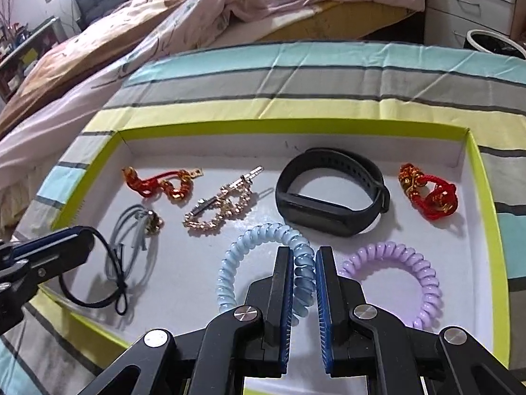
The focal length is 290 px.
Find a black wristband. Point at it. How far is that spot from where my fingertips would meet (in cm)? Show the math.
Where the fingertips would meet: pixel (303, 263), depth ≈ 12.9 cm
Black wristband: pixel (326, 216), depth ≈ 15.1 cm
Ahead = object depth − fingertip depth = 15.1 − 12.9 = 2.2 cm
Right of the fingertips ≈ 1.2 cm
Down from the fingertips ≈ -1.9 cm
Distance = √(ahead² + right² + down²) = √(2.2² + 1.2² + (-1.9)²) = 3.1 cm
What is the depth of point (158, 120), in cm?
27.4
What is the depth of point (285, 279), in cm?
9.5
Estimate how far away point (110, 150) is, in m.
0.21
